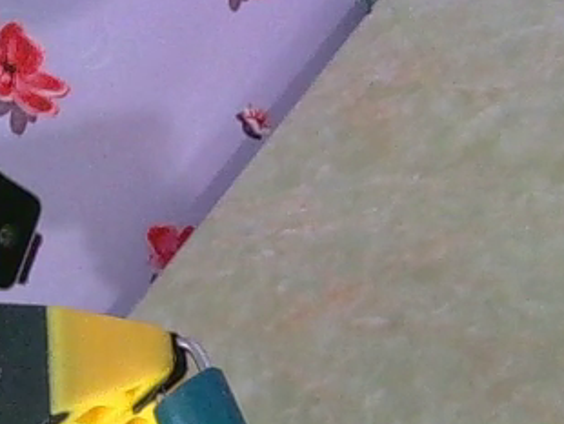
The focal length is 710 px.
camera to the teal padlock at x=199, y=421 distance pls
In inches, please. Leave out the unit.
8.0
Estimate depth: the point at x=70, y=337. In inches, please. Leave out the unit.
8.4
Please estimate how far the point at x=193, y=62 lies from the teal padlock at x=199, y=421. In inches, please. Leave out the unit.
25.1
